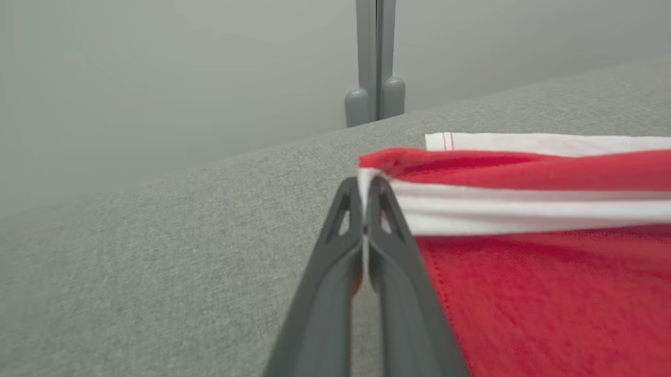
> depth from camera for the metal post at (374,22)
Maybe 19.3 inches.
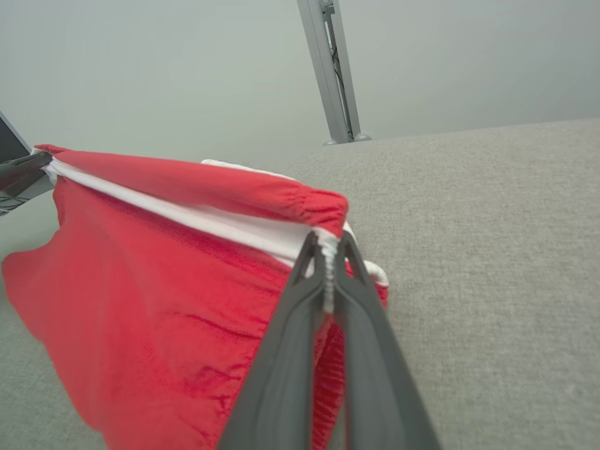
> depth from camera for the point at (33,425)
Maybe 6.5 inches.
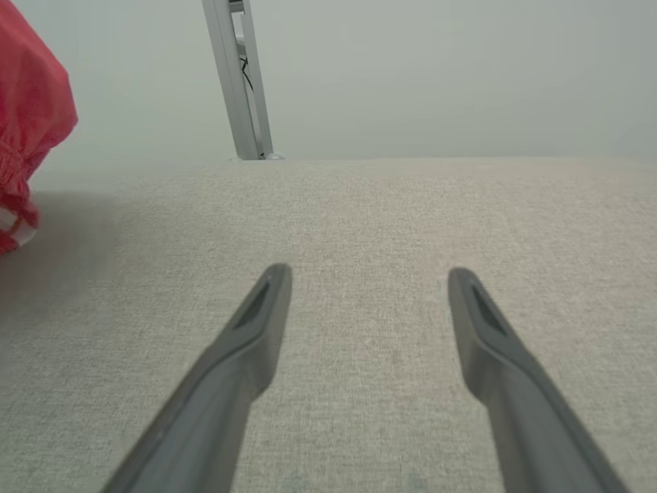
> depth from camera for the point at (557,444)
Maybe 2.3 inches.
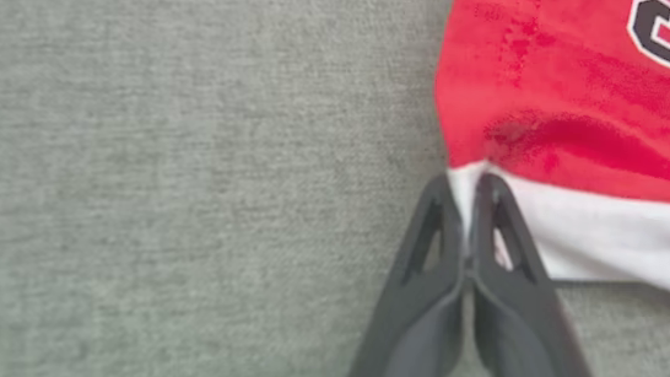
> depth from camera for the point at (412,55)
Maybe 5.3 inches.
